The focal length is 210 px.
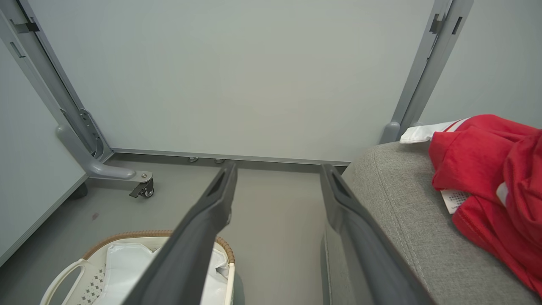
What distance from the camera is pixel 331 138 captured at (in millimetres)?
634

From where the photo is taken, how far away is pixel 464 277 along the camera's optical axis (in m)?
0.171

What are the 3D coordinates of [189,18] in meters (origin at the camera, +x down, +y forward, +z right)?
(-0.307, 0.464, -0.185)

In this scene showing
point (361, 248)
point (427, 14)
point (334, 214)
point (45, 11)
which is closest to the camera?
point (361, 248)

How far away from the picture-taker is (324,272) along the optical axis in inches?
19.37

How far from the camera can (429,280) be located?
182mm

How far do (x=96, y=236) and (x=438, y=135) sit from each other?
80.2 cm

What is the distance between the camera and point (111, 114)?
2.149 ft

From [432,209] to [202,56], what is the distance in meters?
0.549

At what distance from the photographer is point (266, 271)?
49.5cm

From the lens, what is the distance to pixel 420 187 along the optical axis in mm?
251

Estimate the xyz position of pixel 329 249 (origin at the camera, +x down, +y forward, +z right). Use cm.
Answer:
(18.3, 38.9, 11.0)

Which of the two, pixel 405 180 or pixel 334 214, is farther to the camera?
pixel 405 180

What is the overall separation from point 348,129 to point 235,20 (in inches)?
16.16

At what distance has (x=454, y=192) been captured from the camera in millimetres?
214

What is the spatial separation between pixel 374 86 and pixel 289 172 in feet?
1.275

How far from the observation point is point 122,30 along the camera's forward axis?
491mm

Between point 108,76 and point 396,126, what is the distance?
2.702 ft

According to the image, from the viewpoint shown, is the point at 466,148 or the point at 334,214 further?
the point at 466,148

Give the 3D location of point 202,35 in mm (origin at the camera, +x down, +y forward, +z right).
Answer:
(-277, 487, -162)

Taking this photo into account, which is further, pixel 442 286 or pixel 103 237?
pixel 103 237

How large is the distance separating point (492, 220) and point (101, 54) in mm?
806

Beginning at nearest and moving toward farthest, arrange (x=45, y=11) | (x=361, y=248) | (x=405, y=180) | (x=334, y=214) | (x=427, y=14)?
1. (x=361, y=248)
2. (x=334, y=214)
3. (x=405, y=180)
4. (x=427, y=14)
5. (x=45, y=11)
